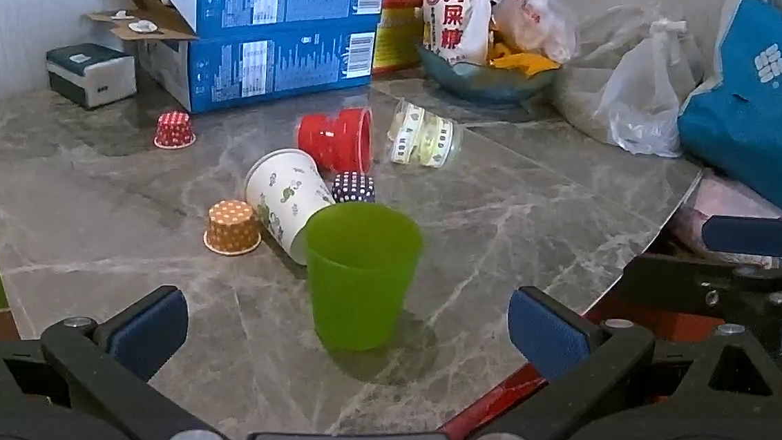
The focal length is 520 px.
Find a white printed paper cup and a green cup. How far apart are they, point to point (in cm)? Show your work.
White printed paper cup: pixel (283, 186), depth ≈ 41.4 cm
Green cup: pixel (364, 249), depth ≈ 34.3 cm
Gap across the image ≈ 7.4 cm
Depth gap = 41.4 - 34.3 = 7.1 cm
Distance = √(gap across the image² + depth gap²) = √(7.4² + 7.1²) = 10.3 cm
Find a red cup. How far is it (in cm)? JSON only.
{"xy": [337, 143], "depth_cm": 52.2}
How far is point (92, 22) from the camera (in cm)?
75.4
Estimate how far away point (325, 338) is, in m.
0.341
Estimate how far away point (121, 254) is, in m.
0.405
